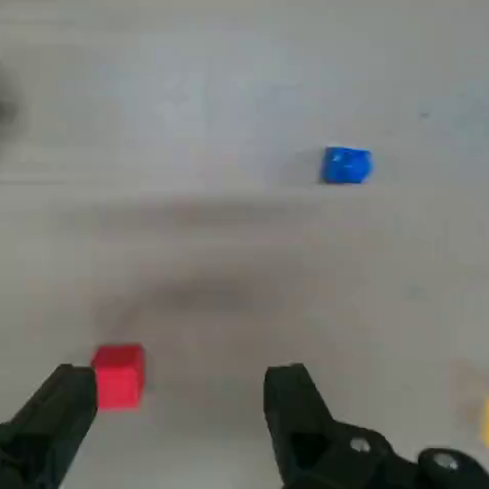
Q: If you counted objects on each side of the photo's vertical midline, which side's count, left or right, would leave out the red cube at (118, 377)?
(A) right
(B) left
A: A
Q: To wedge a folded napkin into the gap between the blue cube at (347, 165) and the red cube at (118, 377), which side of the red cube at (118, 377) should it go against, from the camera's view: right or left?
(A) left
(B) right
A: B
Q: Suppose someone pokes the blue cube at (347, 165) so it slides right in the picture; does it go away from the centre or toward the centre of the frame?
(A) toward the centre
(B) away from the centre
A: B
Q: If the items were listed from top to bottom as they appear in the image, would the red cube at (118, 377) come before the blue cube at (347, 165)?
(A) no
(B) yes
A: A
